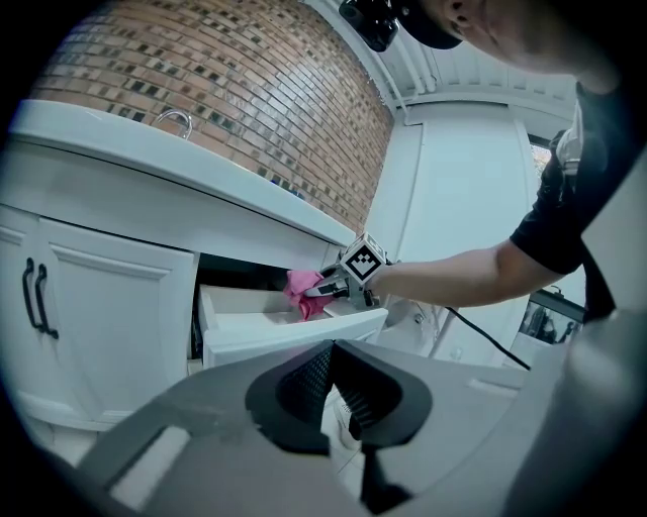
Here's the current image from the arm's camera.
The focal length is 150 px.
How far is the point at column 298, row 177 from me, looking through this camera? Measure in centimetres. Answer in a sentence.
The depth of the point at column 298, row 177 is 78.9 cm.
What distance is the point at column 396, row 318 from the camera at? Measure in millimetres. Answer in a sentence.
The point at column 396, row 318 is at a depth of 708 mm.
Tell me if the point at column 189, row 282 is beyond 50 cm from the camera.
No.
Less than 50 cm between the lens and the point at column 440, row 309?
No.
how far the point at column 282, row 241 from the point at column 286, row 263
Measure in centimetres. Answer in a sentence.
The estimated distance from the point at column 286, row 263 to the point at column 282, row 241 is 5.1 cm.
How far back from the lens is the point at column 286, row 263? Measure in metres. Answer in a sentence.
From where the picture was taken, the point at column 286, row 263 is about 0.335 m away.
